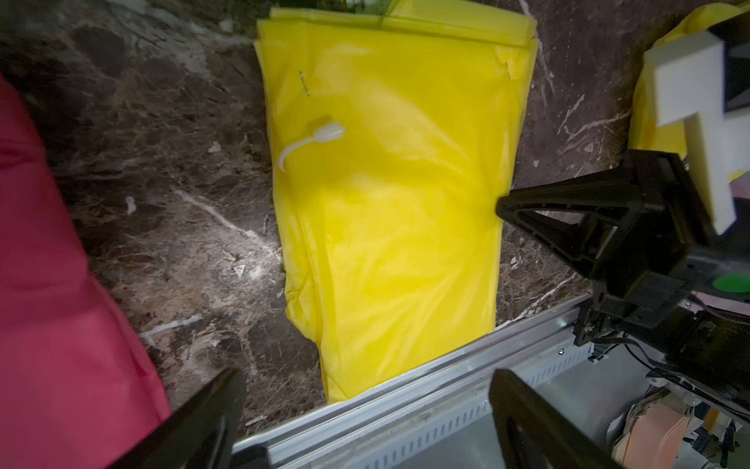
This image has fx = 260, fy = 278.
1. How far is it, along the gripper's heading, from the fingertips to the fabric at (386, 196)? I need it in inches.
3.8 inches
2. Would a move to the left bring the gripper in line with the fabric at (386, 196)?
no
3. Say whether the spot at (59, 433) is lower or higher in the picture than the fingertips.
lower
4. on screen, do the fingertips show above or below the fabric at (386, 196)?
below
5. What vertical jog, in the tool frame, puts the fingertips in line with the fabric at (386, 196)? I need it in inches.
1.3 inches up
